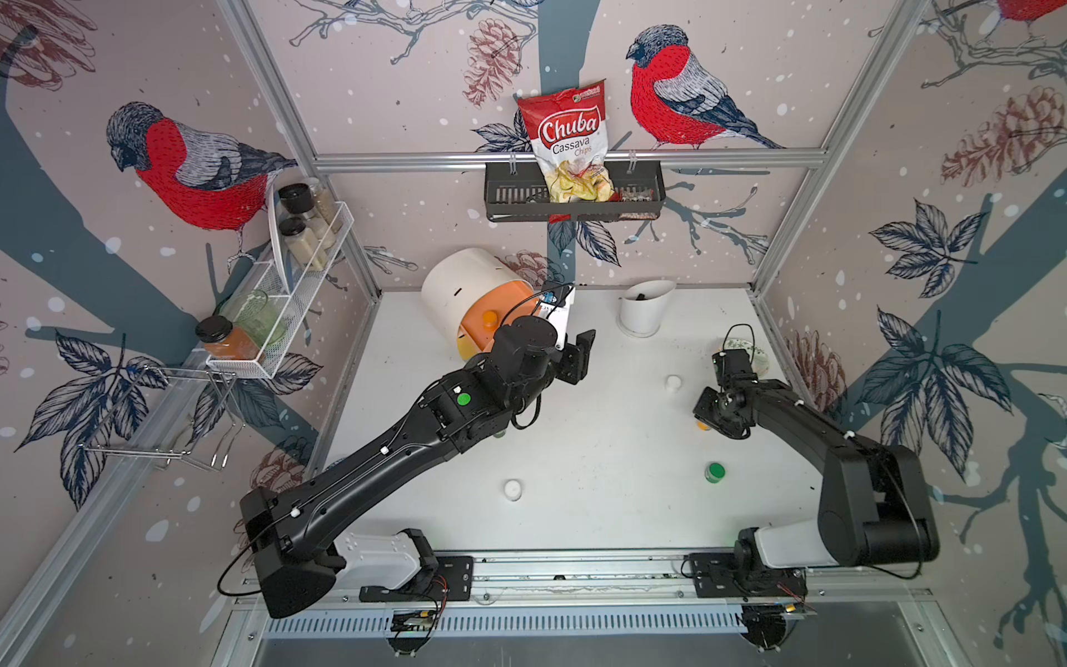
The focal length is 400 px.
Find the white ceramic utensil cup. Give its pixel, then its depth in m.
(641, 305), 1.054 m
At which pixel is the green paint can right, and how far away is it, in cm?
(715, 472), 84.2 cm
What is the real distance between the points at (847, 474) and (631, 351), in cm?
65.6
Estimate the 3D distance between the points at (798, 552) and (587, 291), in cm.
81.4
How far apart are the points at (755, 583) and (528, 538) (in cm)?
40.8
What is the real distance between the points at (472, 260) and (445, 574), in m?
0.650
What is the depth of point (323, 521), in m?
0.393
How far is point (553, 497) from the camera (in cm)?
83.8
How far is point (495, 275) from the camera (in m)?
0.941
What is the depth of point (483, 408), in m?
0.449
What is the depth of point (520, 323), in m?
0.477
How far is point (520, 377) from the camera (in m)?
0.477
